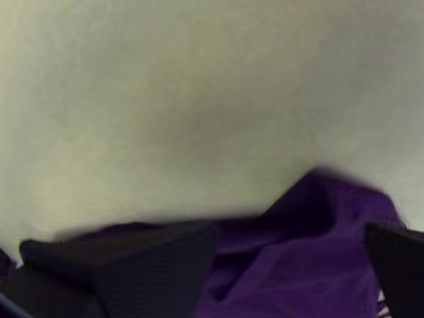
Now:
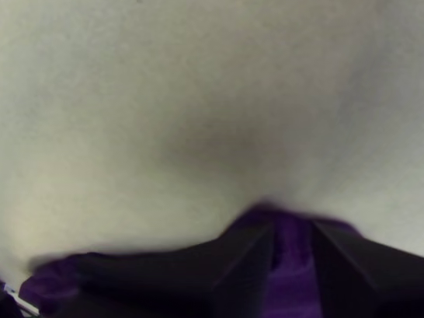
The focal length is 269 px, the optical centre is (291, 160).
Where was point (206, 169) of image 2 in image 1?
[283, 135]
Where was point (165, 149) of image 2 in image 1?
[250, 114]
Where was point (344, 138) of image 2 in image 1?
[399, 116]
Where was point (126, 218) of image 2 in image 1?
[186, 183]
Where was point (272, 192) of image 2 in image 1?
[332, 160]
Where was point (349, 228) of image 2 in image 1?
[386, 200]
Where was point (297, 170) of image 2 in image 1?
[358, 141]
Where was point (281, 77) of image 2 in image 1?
[363, 59]
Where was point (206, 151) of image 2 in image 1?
[288, 118]
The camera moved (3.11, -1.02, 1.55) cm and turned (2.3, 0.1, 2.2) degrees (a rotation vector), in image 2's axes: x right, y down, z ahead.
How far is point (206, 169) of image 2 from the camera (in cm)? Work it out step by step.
Match in image 1: (283, 135)
Lens distortion: small
Without the rotation = (283, 135) rotated by (-2.3, -0.1, -2.2) degrees = (282, 146)
Parallax in x = 282 - 206 = 76 px
Pixels from centre = 282 - 291 = -9 px
Depth = (focal length × move right - pixels from centre × move ahead) / parallax = (269 × 3.11 - (-9) × 1.55) / 76 = (836.59 - (-13.95)) / 76 = 850.54 / 76 = 11.2 cm
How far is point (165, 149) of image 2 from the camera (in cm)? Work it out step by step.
Match in image 1: (250, 114)
Lens distortion: too large to triangulate
Estimated depth ≈ 9.7 cm
